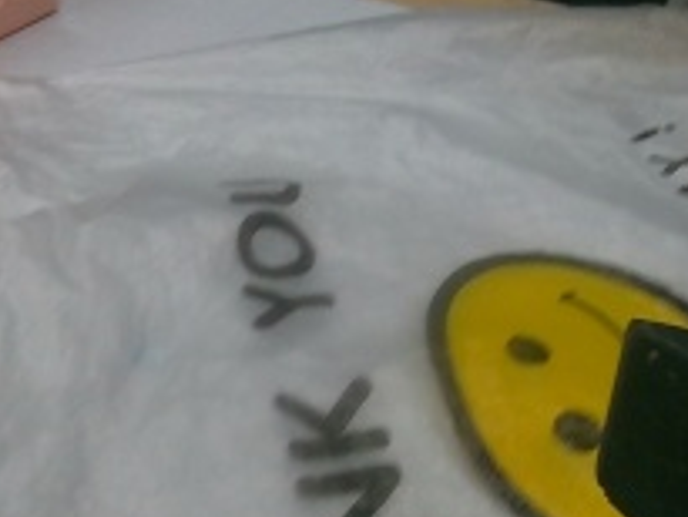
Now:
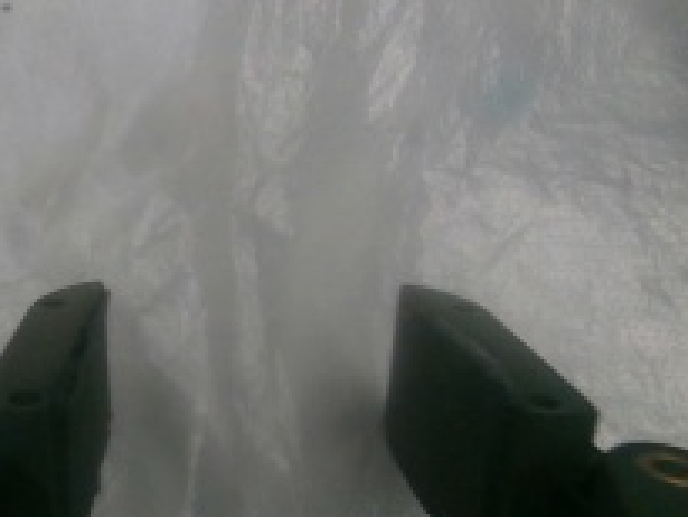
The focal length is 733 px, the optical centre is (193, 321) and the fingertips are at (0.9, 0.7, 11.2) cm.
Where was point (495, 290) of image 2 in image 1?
[131, 480]
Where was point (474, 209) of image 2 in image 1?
[116, 433]
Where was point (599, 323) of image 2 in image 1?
[197, 486]
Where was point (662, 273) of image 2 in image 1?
[231, 444]
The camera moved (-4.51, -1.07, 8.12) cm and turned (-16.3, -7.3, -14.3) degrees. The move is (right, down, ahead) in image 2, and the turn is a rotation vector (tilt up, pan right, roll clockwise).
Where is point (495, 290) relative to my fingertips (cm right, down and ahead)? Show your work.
Match in image 1: (131, 480)
Lens distortion: small
Without the rotation = (131, 480) rotated by (16.3, 7.3, 14.3) degrees = (214, 262)
Disparity in x = 214 - 495 = -281 px
Pixels from centre = 214 - 193 = 21 px
Depth = (focal length × move right - pixels from centre × move ahead) / disparity = (733 × (-4.51) - 21 × 8.12) / (-281) = (-3305.83 - 170.52) / (-281) = -3476.35 / (-281) = 12.4 cm
Right of the camera = (x - centre x) × depth / focal length = (495 - 193) × 12.4 / 733 = 5.1 cm
Down from the camera = (y - centre y) × depth / focal length = (290 - 321) × 12.4 / 733 = -0.5 cm
From the fingertips = (right, down, depth) - fingertips = (5.1, -0.5, 12.4) - (0.9, 0.7, 11.2) = (4.2, -1.2, 1.2) cm
Is that point where the fingertips would close? maybe
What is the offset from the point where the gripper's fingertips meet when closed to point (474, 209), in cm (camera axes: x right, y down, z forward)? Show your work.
Match in image 1: (116, 433)
Lens distortion: small
Without the rotation = (116, 433) rotated by (16.3, 7.3, 14.3) degrees = (210, 214)
Disparity in x = 210 - 474 = -264 px
Pixels from centre = 210 - 193 = 17 px
Depth = (focal length × move right - pixels from centre × move ahead) / disparity = (733 × (-4.51) - 17 × 8.12) / (-264) = (-3305.83 - 138.04) / (-264) = -3443.87 / (-264) = 13.0 cm
Right of the camera = (x - centre x) × depth / focal length = (474 - 193) × 13.0 / 733 = 5.0 cm
Down from the camera = (y - centre y) × depth / focal length = (209 - 321) × 13.0 / 733 = -2.0 cm
From the fingertips = (right, down, depth) - fingertips = (5.0, -2.0, 13.0) - (0.9, 0.7, 11.2) = (4.1, -2.7, 1.8) cm
Is that point where the fingertips would close? no
